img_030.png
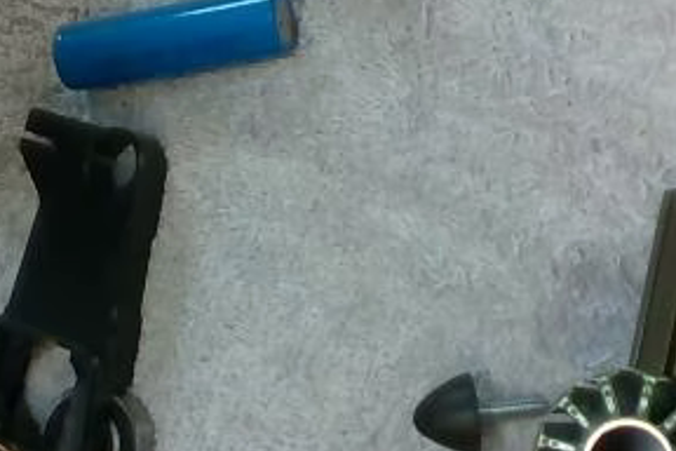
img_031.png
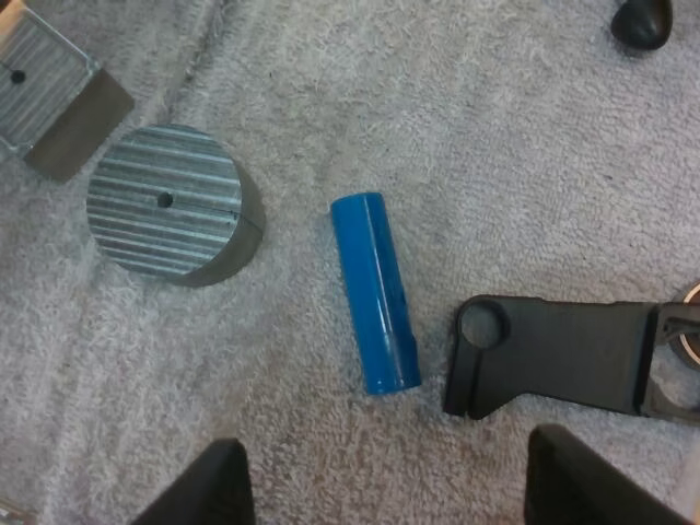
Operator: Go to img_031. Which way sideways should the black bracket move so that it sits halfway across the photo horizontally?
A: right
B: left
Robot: B
